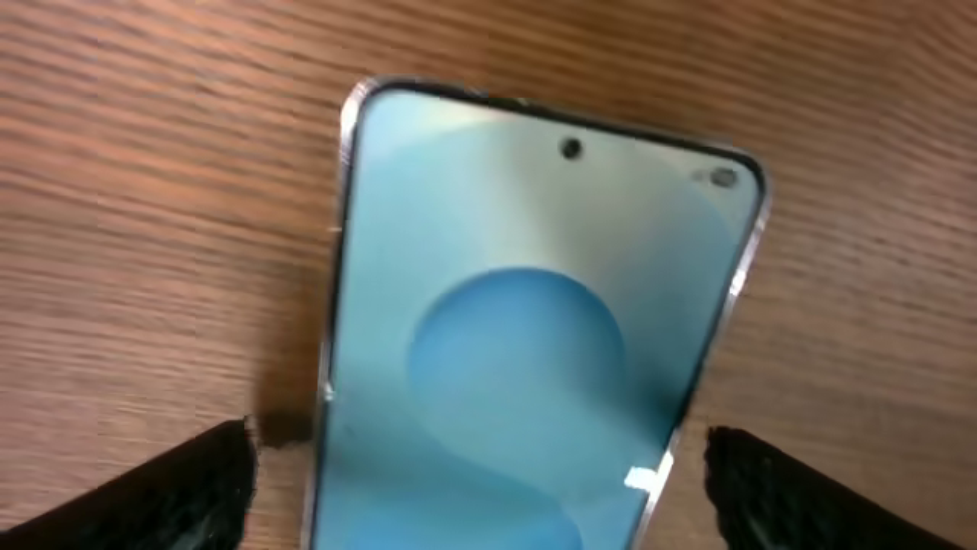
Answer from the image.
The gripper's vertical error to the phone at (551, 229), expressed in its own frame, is 0.04 m up.
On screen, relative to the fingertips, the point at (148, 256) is higher.
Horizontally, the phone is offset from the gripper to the right.
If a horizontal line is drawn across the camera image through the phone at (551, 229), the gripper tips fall below it.
